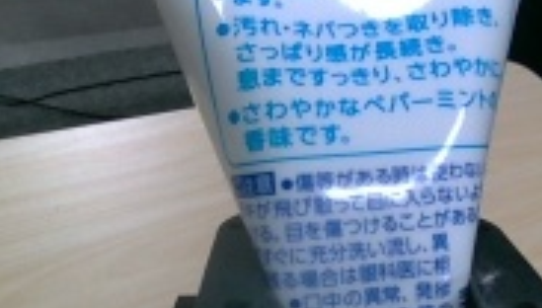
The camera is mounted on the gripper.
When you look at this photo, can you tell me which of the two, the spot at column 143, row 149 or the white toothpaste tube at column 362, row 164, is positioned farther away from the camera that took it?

The spot at column 143, row 149 is deeper.

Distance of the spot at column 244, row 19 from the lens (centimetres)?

Around 8.0 cm.

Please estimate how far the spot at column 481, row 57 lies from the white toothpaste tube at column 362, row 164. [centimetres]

My estimate is 2.0 cm.

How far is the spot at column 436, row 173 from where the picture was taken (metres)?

The camera is 0.080 m from the spot at column 436, row 173.

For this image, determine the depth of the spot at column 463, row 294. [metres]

Roughly 0.083 m from the viewpoint.

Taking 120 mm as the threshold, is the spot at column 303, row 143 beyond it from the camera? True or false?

False

